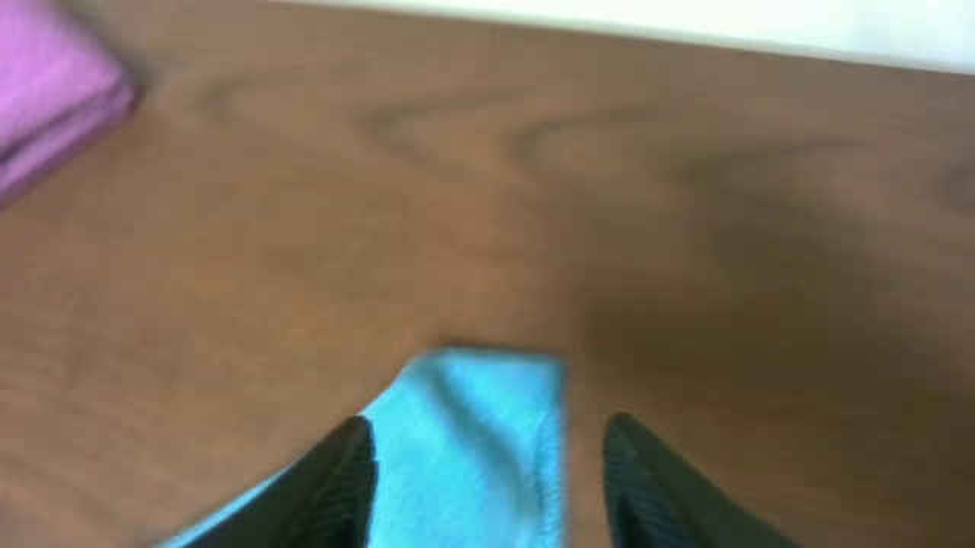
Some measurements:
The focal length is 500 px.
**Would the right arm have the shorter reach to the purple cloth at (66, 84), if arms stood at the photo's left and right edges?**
No

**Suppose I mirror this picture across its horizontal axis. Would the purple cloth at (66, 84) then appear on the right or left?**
Left

